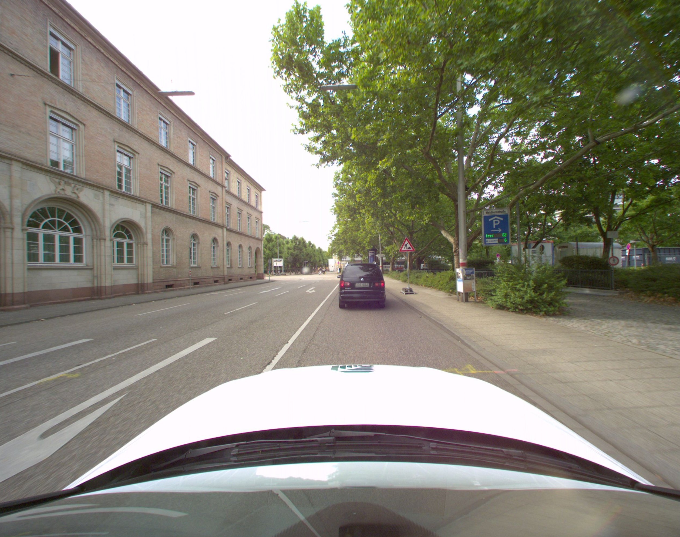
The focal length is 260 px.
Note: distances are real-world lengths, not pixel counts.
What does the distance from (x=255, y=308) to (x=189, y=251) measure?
13832 millimetres

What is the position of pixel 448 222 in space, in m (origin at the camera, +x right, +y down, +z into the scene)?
(12.02, -5.01, 28.37)

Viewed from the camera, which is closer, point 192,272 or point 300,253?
point 192,272

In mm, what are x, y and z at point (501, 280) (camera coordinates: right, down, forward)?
(5137, 362, 8124)

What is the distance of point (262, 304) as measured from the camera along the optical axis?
11.2 meters

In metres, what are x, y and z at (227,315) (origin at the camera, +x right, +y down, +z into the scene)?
(-3.60, 1.48, 8.56)

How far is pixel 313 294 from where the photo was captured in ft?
49.5

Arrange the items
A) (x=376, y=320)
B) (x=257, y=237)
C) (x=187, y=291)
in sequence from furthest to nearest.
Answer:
(x=257, y=237)
(x=187, y=291)
(x=376, y=320)

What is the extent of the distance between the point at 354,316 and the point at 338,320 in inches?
31.7

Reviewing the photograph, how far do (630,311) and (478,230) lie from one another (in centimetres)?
637

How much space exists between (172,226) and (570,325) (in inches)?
896

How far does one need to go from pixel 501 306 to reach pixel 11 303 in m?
17.7

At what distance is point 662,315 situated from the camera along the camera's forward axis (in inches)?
259

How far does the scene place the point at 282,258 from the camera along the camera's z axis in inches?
2931

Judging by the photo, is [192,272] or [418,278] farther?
[192,272]

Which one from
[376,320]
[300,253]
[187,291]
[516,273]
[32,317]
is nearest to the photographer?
[376,320]

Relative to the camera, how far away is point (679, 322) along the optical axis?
18.8ft

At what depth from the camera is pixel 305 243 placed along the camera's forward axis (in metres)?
71.9

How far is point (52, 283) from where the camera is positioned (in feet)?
40.2

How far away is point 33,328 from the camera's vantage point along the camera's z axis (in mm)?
7506

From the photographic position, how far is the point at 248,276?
112 feet

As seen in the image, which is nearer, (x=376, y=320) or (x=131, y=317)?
(x=376, y=320)

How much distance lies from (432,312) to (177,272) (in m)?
19.4
